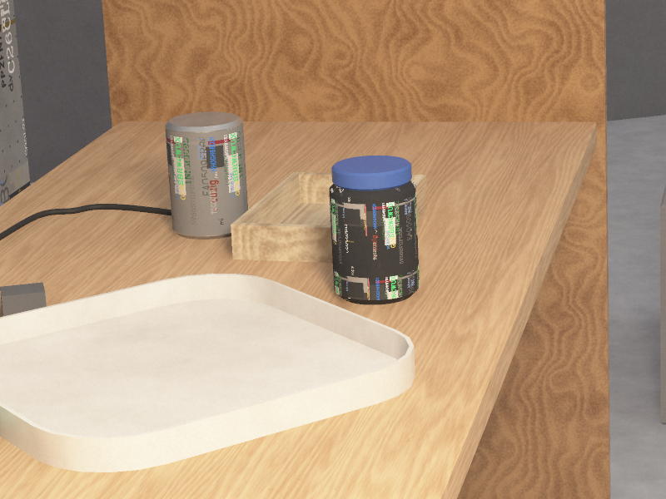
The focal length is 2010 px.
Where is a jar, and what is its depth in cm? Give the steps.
Position in the image: (374, 229)
Opposite edges: (371, 155), (376, 304)
Size in pixels = √((376 - 371)² + (304 - 155)²) = 149 px
True size ≈ 12.7 cm
Distance = focal length × true size / size in pixels = 2010 × 12.7 / 149 = 171.3 cm
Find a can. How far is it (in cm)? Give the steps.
Position in the image: (206, 173)
Opposite edges: (203, 113), (211, 239)
Size in pixels = √((211 - 203)² + (239 - 113)²) = 126 px
True size ≈ 12.3 cm
Distance = focal length × true size / size in pixels = 2010 × 12.3 / 126 = 196.2 cm
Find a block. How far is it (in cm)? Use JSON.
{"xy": [22, 298], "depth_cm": 170.4}
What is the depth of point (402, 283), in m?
1.693
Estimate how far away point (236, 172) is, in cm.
191.2
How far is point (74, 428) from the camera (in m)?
1.440
